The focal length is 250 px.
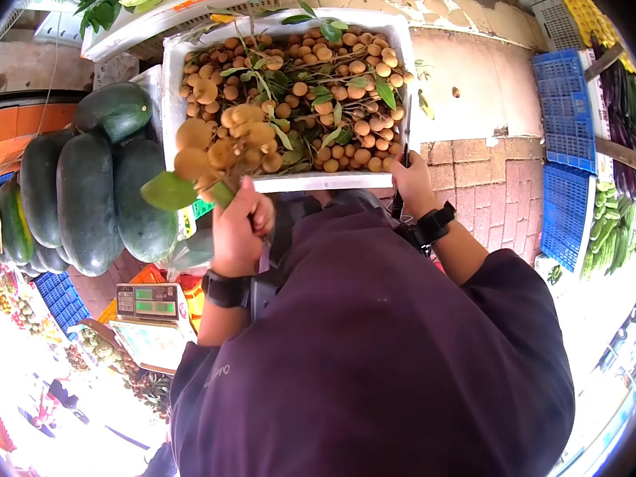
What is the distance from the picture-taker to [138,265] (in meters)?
1.088

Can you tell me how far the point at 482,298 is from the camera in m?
0.188

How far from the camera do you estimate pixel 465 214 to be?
1.019 meters

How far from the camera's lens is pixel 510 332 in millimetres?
136

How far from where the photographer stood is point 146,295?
57.5 cm

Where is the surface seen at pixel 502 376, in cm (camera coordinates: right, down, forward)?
(11.0, 8.0, 9.4)

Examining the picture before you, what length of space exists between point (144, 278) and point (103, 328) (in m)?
0.484

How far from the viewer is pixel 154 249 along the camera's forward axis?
1.404ft

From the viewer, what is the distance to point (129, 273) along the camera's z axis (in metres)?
1.071

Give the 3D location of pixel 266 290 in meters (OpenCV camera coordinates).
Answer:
(-0.049, 0.050, 0.225)

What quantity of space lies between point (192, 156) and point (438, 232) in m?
0.280

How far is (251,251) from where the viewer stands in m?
0.240

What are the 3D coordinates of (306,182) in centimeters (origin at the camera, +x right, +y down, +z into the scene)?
(-2.1, -10.5, 44.8)

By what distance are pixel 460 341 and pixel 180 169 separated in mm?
215

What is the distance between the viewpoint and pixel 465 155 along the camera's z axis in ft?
2.937
